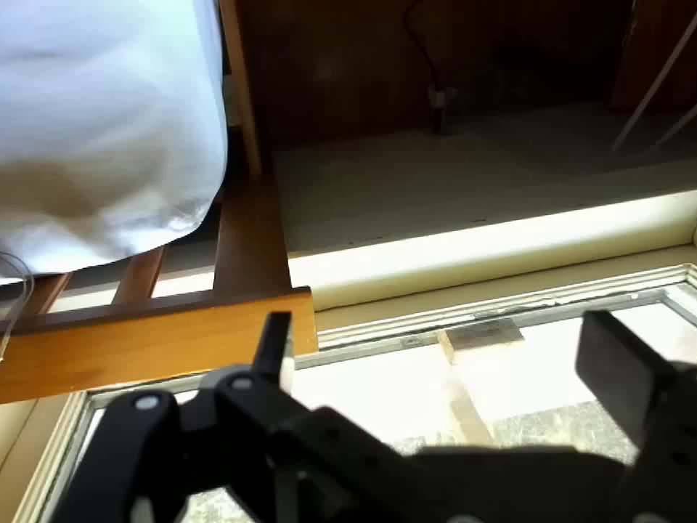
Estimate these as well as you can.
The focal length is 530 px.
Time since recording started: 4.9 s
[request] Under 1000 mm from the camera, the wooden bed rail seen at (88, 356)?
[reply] yes
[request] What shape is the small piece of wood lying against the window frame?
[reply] A rectangular block
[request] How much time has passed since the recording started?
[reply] 4.9 seconds have passed since the recording started.
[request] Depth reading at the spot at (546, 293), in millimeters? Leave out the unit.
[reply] 755
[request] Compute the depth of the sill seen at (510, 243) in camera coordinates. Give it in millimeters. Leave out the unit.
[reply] 733
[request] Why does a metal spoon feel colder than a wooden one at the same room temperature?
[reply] Metal conducts heat away from your hand faster than wood does.
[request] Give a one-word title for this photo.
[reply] Windowside
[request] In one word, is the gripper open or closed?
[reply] Open
